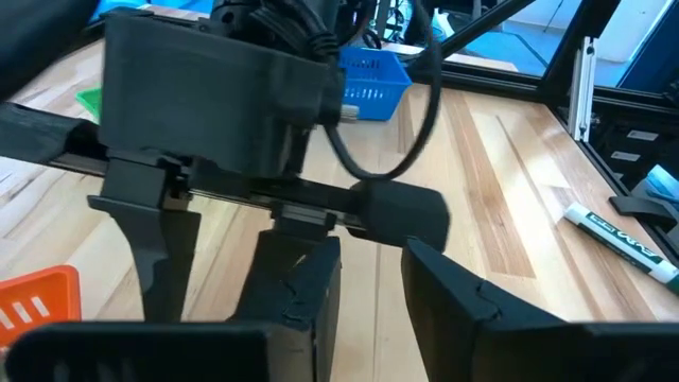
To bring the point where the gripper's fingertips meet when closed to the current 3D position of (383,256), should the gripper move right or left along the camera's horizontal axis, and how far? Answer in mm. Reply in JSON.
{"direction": "right", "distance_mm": 24}

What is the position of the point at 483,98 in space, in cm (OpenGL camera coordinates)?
(22.5, 15.3, -54.5)

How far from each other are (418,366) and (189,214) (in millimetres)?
163

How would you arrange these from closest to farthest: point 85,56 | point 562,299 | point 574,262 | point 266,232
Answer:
point 266,232 < point 562,299 < point 574,262 < point 85,56

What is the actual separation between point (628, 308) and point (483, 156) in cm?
20.4

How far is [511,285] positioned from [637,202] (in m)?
0.213

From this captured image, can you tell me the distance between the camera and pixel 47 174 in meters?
0.299

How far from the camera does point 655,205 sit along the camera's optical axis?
36.0 cm

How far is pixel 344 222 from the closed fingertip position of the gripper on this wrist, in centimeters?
5.1

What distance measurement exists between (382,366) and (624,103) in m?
0.598

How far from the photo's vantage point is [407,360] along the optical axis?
216mm

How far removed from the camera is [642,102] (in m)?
0.555

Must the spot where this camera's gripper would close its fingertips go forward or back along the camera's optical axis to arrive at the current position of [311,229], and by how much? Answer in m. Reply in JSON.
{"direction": "forward", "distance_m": 0.038}

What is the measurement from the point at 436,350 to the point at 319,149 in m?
0.317

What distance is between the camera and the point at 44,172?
0.301 m

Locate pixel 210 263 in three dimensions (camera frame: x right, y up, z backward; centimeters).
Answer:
(-9.6, -5.1, -25.1)

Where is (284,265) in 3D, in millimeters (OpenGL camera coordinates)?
(-23, -29, -142)

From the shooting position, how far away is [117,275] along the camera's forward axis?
235 mm

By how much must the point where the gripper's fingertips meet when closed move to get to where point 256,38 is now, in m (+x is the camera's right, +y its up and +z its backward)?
(-0.043, 0.078, -0.020)

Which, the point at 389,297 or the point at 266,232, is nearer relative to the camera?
the point at 266,232

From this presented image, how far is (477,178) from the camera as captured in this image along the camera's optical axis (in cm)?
37.4

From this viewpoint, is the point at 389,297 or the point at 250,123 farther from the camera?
the point at 389,297

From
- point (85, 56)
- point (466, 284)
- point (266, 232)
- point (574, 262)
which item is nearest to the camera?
point (466, 284)

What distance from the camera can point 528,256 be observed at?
296 millimetres

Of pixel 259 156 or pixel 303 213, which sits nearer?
pixel 259 156

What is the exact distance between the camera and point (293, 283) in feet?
0.239

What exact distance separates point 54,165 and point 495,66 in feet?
2.262
